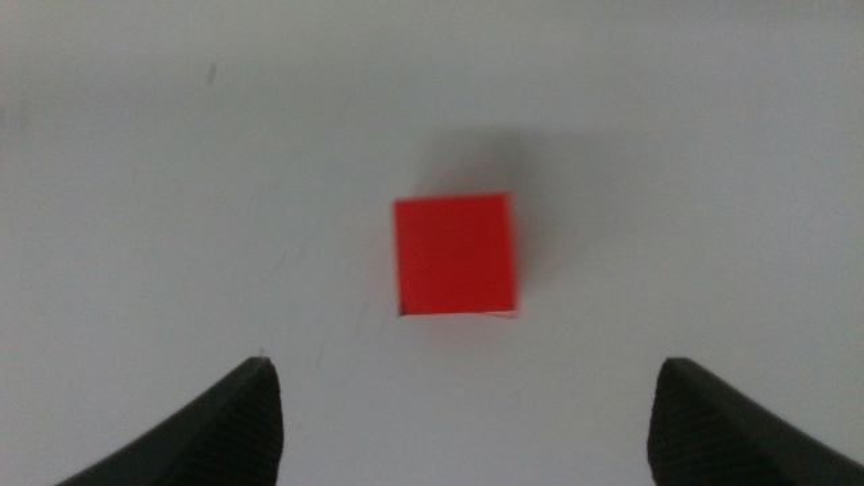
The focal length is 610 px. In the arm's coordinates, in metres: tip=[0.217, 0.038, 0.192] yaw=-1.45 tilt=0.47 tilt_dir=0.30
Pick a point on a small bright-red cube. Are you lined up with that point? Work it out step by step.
Small bright-red cube: at (454, 235)
Spot straight below the gripper: (481, 347)
Error right in the image ≈ -0.010 m
Error up in the image ≈ 0.049 m
Image right, in the arm's axes = (cos(yaw), sin(yaw)) = (cos(-1.45), sin(-1.45)) = (0.121, -0.993)
Image up, in the arm's axes = (-sin(yaw), cos(yaw)) = (0.993, 0.121)
Move = error right × image right + error up × image up = -0.010 × (0.121, -0.993) + 0.049 × (0.993, 0.121) = (0.047, 0.016) m
Target = tip + move = (0.217, 0.038) + (0.047, 0.016) = (0.264, 0.054) m
Distance to move = √(0.047² + 0.016²) = 0.050 m
Lined up (within 0.02 m)? 0.050 ≥ 0.02, so no
